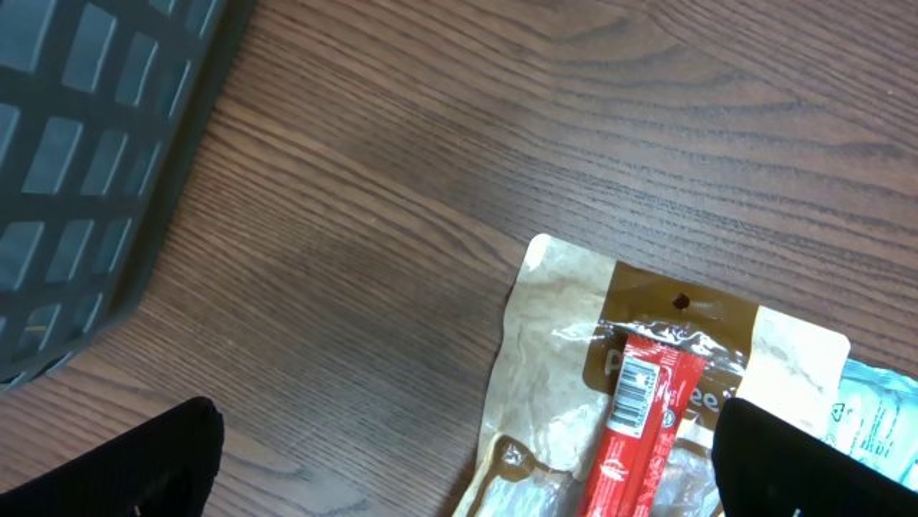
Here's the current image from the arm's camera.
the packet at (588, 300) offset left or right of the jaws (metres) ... 0.07 right
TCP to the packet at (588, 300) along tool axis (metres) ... 0.13
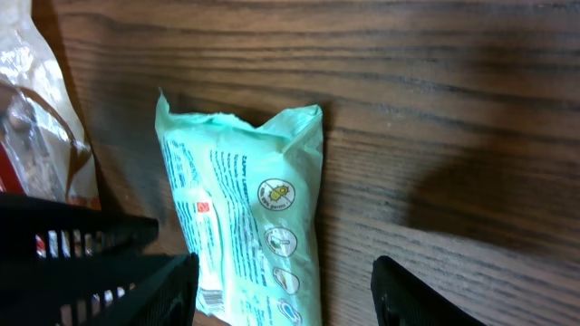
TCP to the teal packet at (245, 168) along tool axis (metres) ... 0.03
